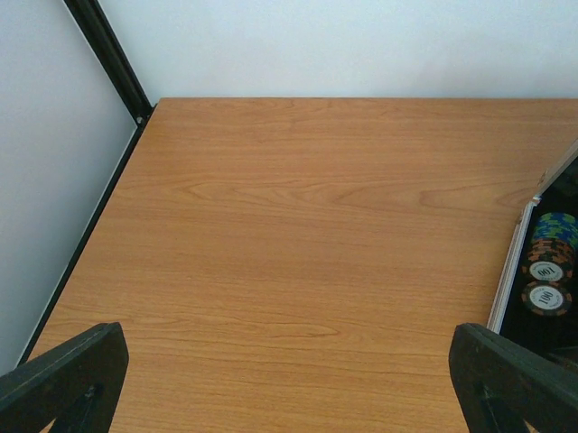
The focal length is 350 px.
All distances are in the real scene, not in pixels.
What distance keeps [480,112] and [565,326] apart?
0.322m

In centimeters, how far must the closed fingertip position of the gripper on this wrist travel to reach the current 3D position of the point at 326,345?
27.5

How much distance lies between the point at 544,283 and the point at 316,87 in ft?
1.336

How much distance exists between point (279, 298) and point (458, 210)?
0.788 ft

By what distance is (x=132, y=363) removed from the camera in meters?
0.357

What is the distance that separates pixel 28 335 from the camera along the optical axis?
17.24 inches

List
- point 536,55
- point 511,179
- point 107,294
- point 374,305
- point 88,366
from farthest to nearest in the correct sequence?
point 536,55
point 511,179
point 107,294
point 374,305
point 88,366

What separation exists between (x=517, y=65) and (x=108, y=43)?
23.44 inches

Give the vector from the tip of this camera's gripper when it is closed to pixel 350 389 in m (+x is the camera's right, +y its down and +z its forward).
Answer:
(0.060, 0.125, 0.231)

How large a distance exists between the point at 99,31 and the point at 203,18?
154 mm

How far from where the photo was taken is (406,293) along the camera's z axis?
14.71 inches

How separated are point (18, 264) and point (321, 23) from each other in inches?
19.49

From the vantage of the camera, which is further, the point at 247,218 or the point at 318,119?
the point at 318,119

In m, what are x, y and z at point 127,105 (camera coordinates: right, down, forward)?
(-0.275, -0.196, 0.612)

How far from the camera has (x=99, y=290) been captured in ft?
1.339

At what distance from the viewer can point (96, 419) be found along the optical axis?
81mm

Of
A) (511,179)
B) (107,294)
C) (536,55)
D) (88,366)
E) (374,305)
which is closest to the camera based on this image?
(88,366)

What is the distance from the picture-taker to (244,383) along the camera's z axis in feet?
1.107

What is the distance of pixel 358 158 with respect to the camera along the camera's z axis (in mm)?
488

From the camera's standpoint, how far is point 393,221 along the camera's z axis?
0.426 metres

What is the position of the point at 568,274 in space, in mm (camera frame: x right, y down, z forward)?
(272, 54, 336)

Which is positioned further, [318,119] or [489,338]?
[318,119]

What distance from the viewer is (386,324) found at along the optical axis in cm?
35.8

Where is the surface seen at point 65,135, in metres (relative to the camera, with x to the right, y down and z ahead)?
(-0.305, -0.114, 0.484)

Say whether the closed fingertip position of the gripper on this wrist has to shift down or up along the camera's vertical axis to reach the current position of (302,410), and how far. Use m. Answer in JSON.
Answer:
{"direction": "down", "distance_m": 0.141}

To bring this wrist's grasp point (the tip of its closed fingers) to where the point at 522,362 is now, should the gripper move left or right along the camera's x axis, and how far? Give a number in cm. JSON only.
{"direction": "right", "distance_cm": 4.5}

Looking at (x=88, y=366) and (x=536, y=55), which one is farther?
(x=536, y=55)
